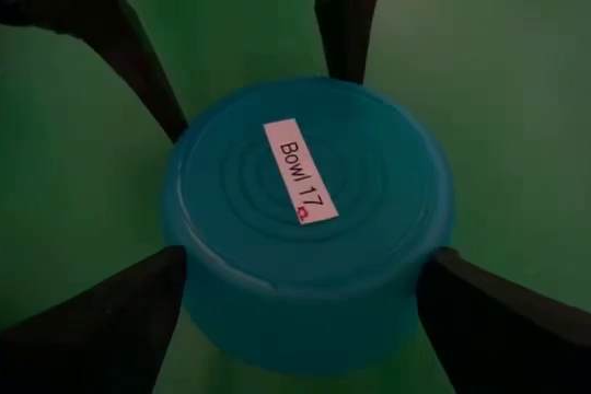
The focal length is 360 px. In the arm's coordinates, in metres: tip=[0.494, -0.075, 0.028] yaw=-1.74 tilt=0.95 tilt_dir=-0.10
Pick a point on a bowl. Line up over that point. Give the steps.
Bowl: pixel (305, 219)
Where the gripper would land: (296, 259)
Error right in the picture: about 0.003 m
Error up in the picture: about 0.007 m
Picture right, in the arm's axes = (cos(yaw), sin(yaw)) = (cos(-1.74), sin(-1.74)) = (-0.168, -0.986)
Picture up, in the arm's axes = (-sin(yaw), cos(yaw)) = (0.986, -0.168)
Move = error right * picture right + error up * picture up = 0.003 * (-0.168, -0.986) + 0.007 * (0.986, -0.168) = (0.006, -0.004) m
Target = tip + move = (0.494, -0.075) + (0.006, -0.004) = (0.500, -0.079) m
Distance to move = sqrt(0.006^2 + (-0.004)^2) = 0.007 m
Lined up already (within 0.02 m)? 0.007 < 0.02, so yes
